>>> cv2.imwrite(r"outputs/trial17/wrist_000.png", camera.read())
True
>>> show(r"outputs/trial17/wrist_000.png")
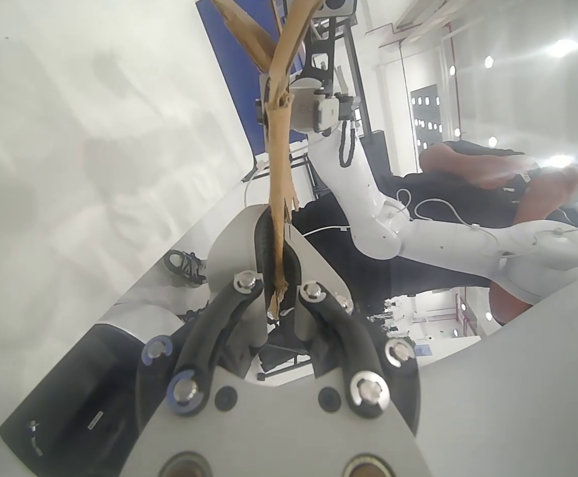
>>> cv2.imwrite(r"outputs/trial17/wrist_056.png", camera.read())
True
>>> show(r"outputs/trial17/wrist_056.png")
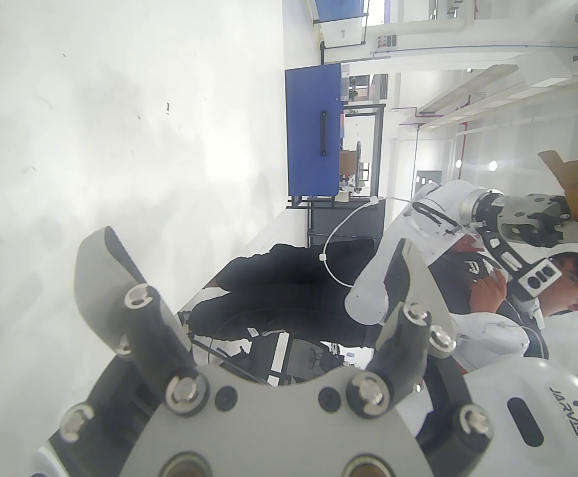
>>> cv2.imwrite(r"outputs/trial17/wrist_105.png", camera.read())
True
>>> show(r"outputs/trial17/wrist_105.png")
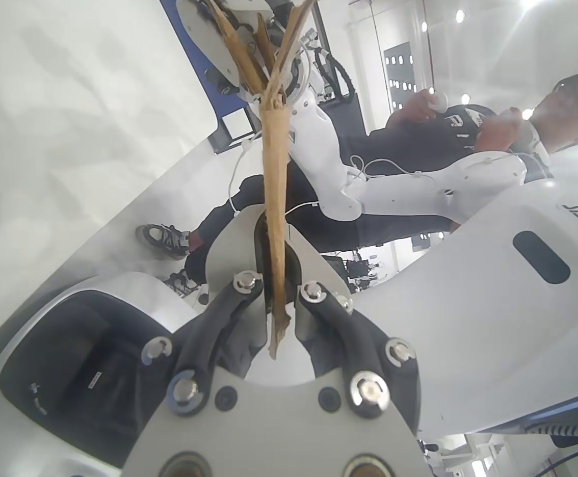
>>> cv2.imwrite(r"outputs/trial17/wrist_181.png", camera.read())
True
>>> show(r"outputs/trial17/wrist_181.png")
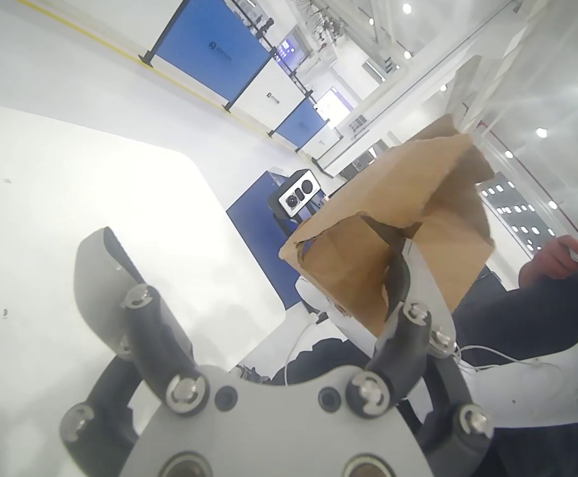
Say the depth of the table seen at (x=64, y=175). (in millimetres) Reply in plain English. Around 398 mm.
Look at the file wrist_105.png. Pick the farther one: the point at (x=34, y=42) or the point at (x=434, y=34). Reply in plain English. The point at (x=434, y=34), by depth.
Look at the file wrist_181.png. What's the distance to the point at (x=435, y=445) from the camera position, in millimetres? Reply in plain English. Approximately 66 mm.
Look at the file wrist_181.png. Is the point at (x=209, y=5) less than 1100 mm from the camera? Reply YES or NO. NO
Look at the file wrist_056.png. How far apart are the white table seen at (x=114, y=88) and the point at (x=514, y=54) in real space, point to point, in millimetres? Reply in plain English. My estimate is 7430 mm.
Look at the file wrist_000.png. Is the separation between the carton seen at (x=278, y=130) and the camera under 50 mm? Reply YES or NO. NO
